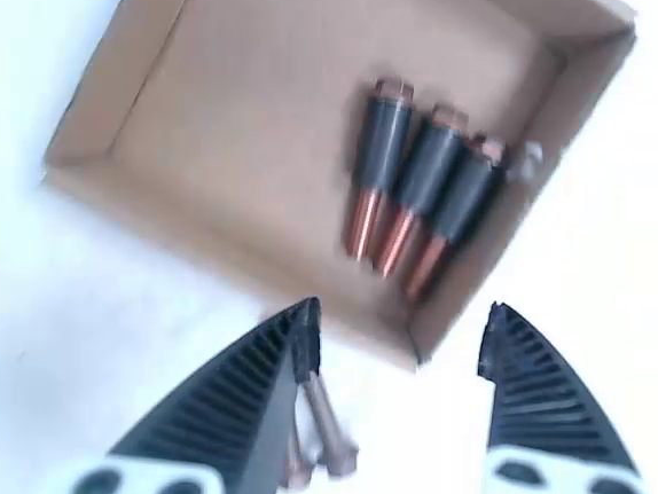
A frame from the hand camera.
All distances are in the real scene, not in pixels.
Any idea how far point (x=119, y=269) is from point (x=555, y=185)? Straight line: 0.197m.
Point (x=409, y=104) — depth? That's 0.215m.
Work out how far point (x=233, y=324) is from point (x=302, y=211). Estimated: 0.059m.
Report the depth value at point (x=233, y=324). 0.233m from the camera.
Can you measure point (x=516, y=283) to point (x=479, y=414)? approx 0.064m
